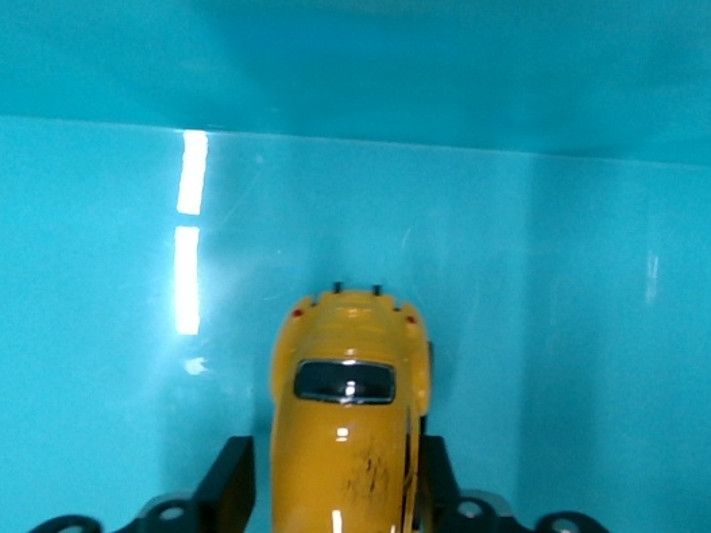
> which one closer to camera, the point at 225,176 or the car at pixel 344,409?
car at pixel 344,409
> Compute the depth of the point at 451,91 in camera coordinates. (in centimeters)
13.2
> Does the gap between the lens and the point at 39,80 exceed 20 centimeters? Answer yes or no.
No
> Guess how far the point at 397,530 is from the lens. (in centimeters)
13.4
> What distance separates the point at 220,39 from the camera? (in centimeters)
11.1
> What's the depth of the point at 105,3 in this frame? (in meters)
0.099
